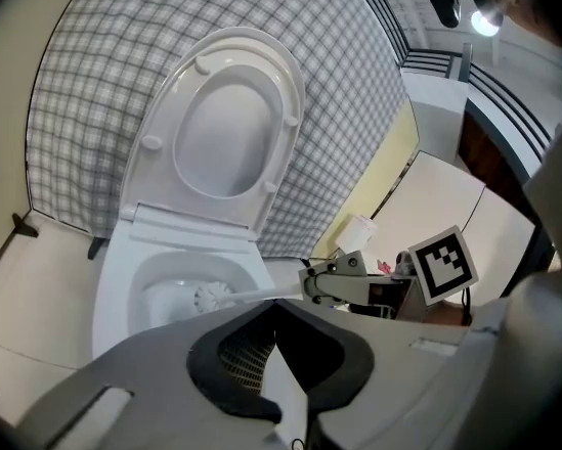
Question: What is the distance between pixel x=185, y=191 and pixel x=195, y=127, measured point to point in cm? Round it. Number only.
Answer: 16

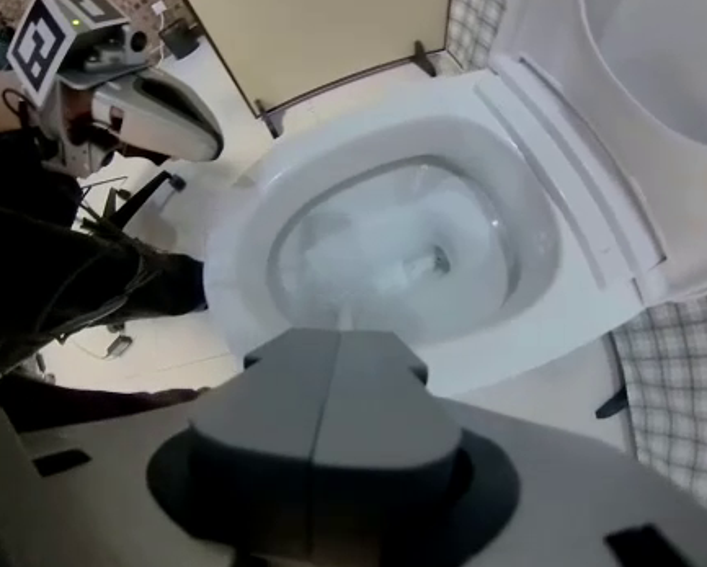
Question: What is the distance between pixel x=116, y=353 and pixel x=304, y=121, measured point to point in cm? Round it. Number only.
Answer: 119

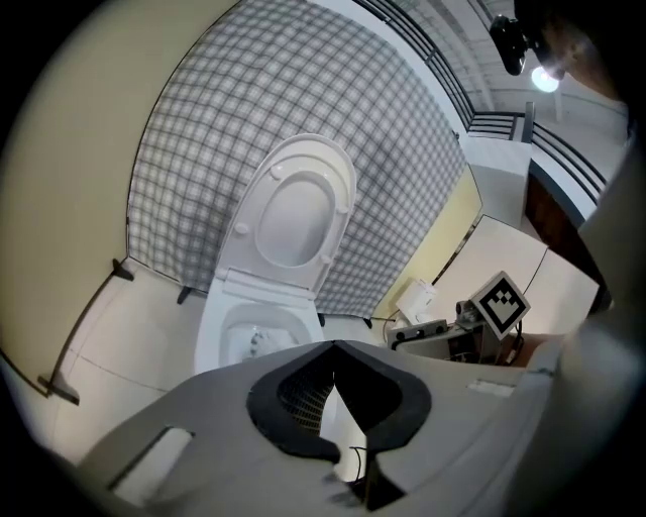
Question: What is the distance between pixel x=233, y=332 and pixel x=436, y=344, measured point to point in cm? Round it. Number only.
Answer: 56

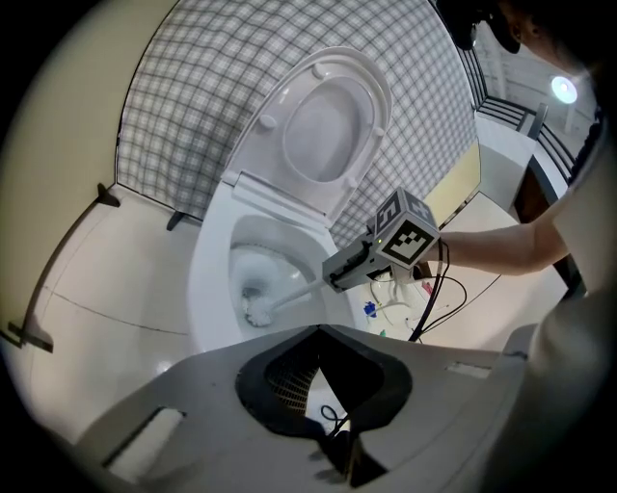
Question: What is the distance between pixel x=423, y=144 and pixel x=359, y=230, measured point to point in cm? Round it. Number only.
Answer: 74

